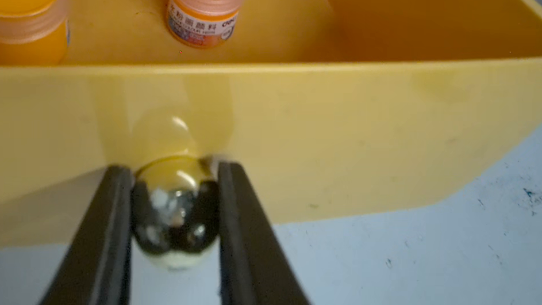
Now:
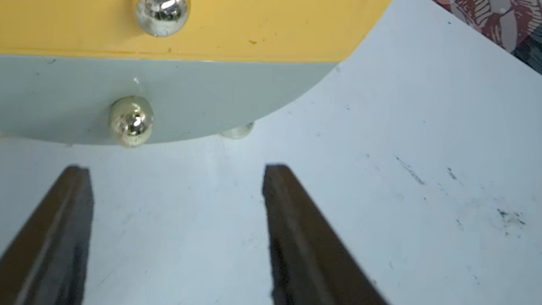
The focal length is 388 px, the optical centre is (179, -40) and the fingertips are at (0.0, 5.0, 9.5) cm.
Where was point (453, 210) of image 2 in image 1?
[475, 190]
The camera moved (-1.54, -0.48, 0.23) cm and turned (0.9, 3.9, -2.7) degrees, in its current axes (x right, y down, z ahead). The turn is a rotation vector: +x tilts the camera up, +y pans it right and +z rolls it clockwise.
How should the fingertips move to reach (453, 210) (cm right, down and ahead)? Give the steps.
Match in image 1: (475, 190)
Lens distortion: small
With the camera's turn undone = (475, 190) rotated by (-0.9, -3.9, 2.7) degrees = (427, 200)
Disparity in x = 427 - 453 = -26 px
Pixels from centre = 427 - 179 = 248 px
Depth = (focal length * move right - pixels from centre * move ahead) / disparity = (388 * (-1.54) - 248 * 0.23) / (-26) = (-597.52 - 57.04) / (-26) = -654.56 / (-26) = 25.2 cm
Right of the camera ~ 17.9 cm
Down from the camera ~ 15.3 cm
From the fingertips = (right, down, depth) - fingertips = (17.9, 15.3, 25.2) - (0.0, 5.0, 9.5) = (17.9, 10.3, 15.7) cm
Between the fingers? no
